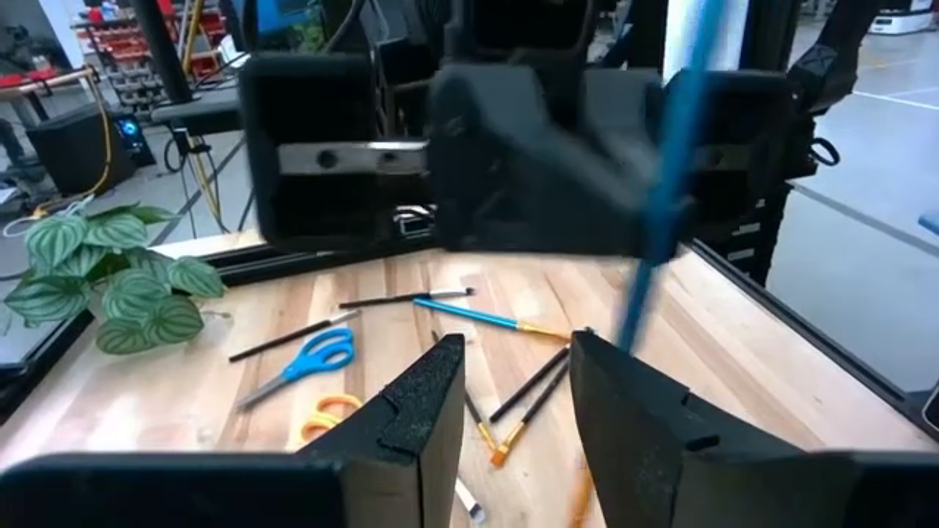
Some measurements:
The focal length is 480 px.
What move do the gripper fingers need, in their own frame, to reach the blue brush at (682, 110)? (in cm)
right by 2.4 cm, up by 5.3 cm, back by 1.6 cm
